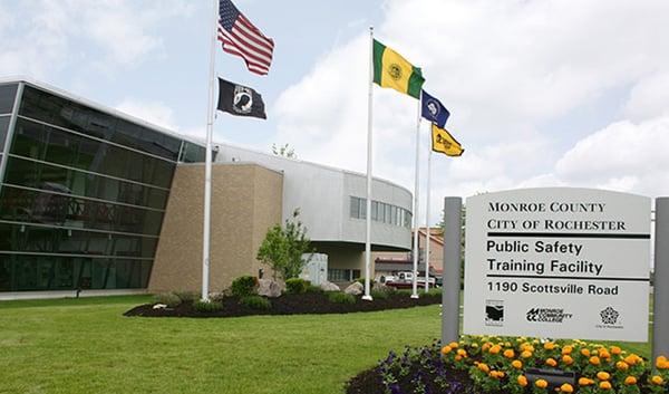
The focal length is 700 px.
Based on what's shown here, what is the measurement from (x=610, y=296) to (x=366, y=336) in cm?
704

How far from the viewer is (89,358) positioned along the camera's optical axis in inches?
394

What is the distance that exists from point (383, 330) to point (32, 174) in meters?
17.3

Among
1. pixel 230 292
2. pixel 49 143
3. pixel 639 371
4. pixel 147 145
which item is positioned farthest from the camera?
pixel 147 145

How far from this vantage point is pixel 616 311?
23.1 feet

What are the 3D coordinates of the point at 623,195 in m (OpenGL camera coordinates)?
(2.91, 0.01, -7.02)

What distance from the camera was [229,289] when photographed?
2316 cm

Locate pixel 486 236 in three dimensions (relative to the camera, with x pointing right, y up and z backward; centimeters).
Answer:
(159, -41, -728)

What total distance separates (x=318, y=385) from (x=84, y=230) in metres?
24.4

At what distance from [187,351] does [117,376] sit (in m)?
2.28

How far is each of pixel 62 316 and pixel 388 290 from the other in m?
14.9

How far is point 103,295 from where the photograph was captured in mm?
31484

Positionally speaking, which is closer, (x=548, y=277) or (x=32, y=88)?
(x=548, y=277)

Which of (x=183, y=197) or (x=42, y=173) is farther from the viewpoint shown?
(x=183, y=197)

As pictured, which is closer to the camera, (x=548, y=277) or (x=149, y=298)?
(x=548, y=277)

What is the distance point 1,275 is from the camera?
26109 millimetres

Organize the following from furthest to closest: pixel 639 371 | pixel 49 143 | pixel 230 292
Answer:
pixel 49 143 > pixel 230 292 > pixel 639 371

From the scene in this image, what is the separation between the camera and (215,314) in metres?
18.6

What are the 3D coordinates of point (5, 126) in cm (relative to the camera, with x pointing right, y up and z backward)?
(-1169, 249, -2472)

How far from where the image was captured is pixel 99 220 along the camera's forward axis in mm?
31062

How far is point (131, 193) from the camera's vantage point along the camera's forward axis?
108 ft

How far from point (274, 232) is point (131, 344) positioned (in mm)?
16046

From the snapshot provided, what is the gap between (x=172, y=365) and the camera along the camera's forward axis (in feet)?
31.3
